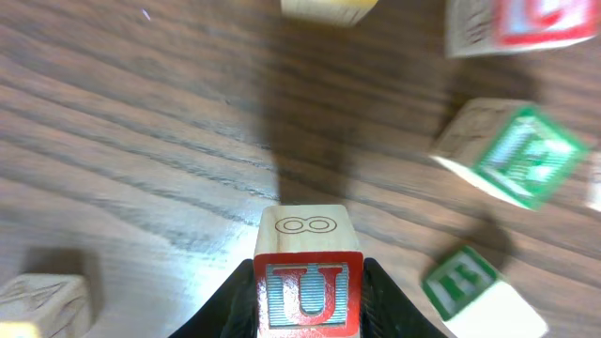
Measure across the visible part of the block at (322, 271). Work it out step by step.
True span ≈ 2.8 cm
Endpoints: (254, 271), (362, 271)
Apparent span = 362 - 254 = 108 px
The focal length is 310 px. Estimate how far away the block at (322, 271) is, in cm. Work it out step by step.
Depth = focal length * true span / apparent span = 310 * 2.8 / 108 = 8.0 cm
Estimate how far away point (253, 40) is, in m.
0.12
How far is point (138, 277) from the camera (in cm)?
14.3
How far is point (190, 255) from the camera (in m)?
0.14
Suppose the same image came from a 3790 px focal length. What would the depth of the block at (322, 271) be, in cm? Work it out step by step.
Depth = focal length * true span / apparent span = 3790 * 2.8 / 108 = 98.3 cm
